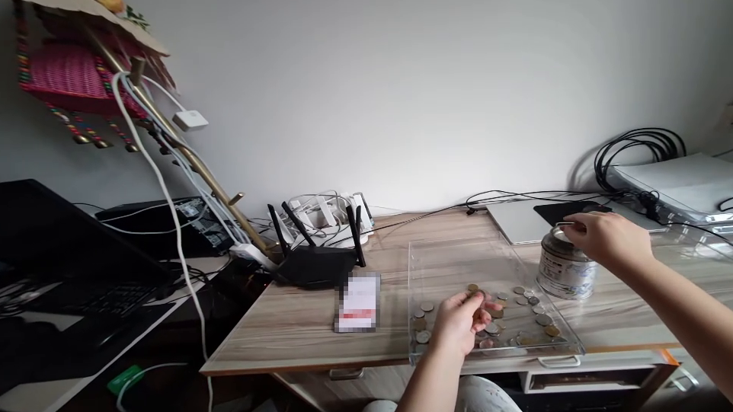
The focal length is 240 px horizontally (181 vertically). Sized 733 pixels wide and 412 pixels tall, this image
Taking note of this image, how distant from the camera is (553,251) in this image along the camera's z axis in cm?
35.4

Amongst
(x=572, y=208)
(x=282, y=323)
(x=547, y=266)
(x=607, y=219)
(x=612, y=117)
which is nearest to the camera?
(x=607, y=219)

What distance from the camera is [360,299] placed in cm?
52.7

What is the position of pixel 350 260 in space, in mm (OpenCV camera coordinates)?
(-33, 173, 592)

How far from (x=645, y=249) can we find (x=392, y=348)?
1.348 feet

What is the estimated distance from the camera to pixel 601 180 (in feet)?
2.089

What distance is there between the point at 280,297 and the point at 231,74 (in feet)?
4.605

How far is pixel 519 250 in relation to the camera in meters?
0.525

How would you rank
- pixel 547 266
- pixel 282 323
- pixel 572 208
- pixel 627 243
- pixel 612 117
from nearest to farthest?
pixel 627 243
pixel 547 266
pixel 282 323
pixel 572 208
pixel 612 117

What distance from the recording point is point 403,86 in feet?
3.552

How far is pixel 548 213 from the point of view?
623 millimetres

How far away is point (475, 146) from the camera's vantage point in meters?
0.992

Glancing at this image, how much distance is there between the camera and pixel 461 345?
0.305 meters

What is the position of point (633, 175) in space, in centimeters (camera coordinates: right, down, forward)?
(79.5, -12.2, 58.4)

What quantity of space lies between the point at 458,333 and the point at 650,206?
0.698 meters

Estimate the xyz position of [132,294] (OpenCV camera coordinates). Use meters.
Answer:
(-0.644, 0.330, 0.819)

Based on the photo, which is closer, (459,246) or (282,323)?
(282,323)

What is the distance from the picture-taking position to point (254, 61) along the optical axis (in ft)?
4.083

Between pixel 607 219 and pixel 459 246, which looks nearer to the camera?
pixel 607 219

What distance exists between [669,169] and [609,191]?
6.90 inches

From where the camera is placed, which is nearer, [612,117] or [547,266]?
[547,266]

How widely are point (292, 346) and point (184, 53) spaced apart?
5.591 ft

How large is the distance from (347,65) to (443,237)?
116.3 cm
